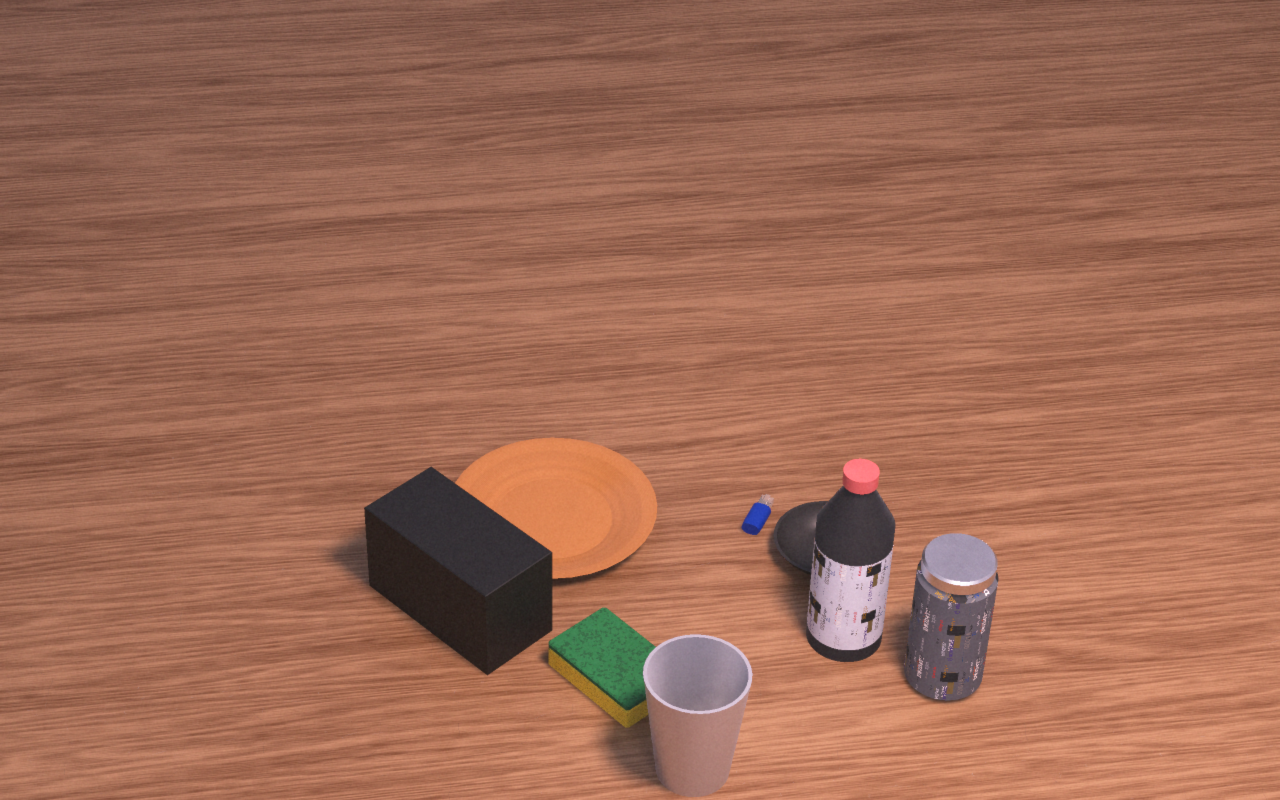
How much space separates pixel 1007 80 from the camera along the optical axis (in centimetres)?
283.6

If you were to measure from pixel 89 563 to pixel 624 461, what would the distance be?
0.50m

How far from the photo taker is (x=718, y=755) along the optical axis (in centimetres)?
194.4

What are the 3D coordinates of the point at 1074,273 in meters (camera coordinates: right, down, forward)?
(0.458, -0.133, 2.545)

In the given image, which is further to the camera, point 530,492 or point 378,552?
point 530,492

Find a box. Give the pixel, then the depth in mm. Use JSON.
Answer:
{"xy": [459, 569], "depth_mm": 2040}

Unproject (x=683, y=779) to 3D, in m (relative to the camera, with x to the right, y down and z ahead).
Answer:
(0.035, 0.309, 1.962)

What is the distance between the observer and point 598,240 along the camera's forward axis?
257.2 centimetres

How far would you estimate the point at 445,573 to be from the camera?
2048 millimetres

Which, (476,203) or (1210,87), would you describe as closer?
(476,203)

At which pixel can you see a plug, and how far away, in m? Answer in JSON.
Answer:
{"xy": [758, 515], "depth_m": 2.223}

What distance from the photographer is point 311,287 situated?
249.7 centimetres

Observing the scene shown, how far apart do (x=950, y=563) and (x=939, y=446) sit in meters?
0.34

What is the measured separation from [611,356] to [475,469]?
0.23 metres

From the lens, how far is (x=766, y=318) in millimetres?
2474

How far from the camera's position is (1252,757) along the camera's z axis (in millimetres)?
2025

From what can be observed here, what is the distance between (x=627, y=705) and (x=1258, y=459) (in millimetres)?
706

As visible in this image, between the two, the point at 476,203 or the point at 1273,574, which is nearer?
the point at 1273,574

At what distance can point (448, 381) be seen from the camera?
238.4cm
